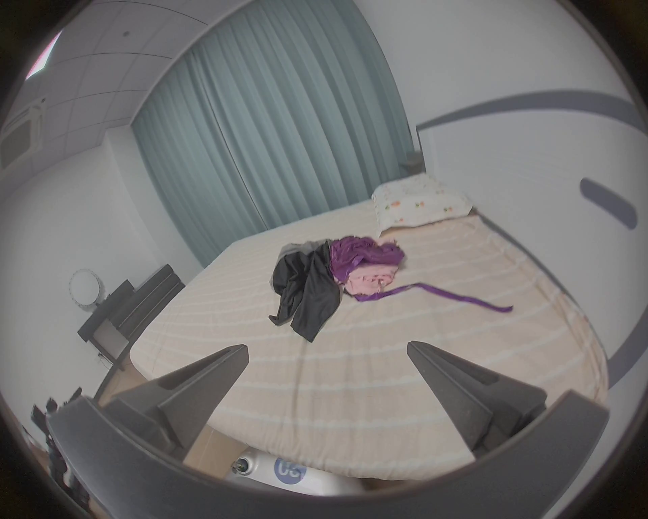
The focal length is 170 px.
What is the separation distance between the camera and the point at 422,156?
41.02 inches

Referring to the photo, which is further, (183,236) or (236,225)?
(183,236)

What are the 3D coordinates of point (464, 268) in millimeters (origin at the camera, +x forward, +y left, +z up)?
(426, -415, -26)

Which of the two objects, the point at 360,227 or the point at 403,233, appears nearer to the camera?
the point at 403,233

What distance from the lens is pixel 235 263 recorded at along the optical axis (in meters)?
1.187

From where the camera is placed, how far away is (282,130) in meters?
1.363

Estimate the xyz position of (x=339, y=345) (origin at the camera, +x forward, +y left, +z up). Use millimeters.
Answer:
(397, -39, -207)

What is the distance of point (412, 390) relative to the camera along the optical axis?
0.251 m

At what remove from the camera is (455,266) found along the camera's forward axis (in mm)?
450

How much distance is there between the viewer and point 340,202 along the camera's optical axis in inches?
65.87

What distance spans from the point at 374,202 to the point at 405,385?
1097mm

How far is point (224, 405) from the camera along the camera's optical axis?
0.332 m

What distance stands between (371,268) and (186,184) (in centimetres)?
255.0

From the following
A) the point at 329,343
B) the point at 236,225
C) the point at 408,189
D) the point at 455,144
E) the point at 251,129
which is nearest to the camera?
the point at 329,343

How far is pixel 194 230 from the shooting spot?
2240 mm

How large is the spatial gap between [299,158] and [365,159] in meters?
0.609

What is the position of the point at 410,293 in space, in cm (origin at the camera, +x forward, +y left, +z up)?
(44.3, -23.8, -9.1)

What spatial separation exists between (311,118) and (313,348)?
1.698 metres

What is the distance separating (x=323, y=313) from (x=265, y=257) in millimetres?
690

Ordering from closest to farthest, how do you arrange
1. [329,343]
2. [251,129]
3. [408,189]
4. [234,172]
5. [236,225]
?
[329,343] < [408,189] < [251,129] < [234,172] < [236,225]

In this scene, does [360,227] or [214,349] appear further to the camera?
[360,227]

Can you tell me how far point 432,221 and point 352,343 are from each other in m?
0.613

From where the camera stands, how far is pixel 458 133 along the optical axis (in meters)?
0.529
